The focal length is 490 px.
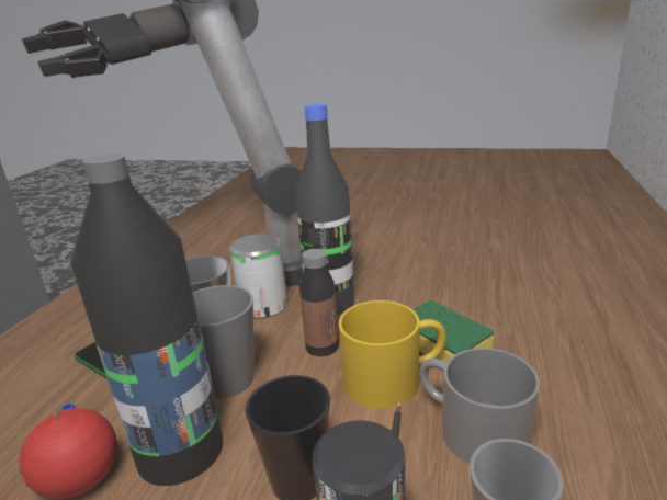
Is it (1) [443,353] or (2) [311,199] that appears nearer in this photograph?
(1) [443,353]

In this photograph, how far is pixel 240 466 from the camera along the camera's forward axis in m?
0.498

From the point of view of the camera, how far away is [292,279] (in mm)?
822

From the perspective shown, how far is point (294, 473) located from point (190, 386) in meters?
0.122

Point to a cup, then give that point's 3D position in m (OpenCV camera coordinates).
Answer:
(292, 449), at (-0.034, 0.166, 0.413)

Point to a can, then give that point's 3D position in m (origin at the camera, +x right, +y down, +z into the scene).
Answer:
(260, 272), at (-0.104, 0.032, 0.709)

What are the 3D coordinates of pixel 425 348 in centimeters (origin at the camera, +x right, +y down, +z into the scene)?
(11.8, 12.7, 63.2)

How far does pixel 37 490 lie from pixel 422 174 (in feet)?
3.709

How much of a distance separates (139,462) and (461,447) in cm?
31.0

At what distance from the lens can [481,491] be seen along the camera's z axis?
0.347 meters

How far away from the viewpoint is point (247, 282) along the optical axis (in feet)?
2.352

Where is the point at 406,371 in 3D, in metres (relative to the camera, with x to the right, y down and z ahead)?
(0.081, 0.134, 0.544)

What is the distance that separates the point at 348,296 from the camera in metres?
0.739

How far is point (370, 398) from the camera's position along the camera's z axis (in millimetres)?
553

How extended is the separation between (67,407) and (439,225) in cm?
73.0

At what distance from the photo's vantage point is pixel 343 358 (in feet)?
1.839

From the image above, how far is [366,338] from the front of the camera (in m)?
0.619

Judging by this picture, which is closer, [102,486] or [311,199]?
[102,486]

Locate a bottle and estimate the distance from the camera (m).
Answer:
[318,305], 0.617 m
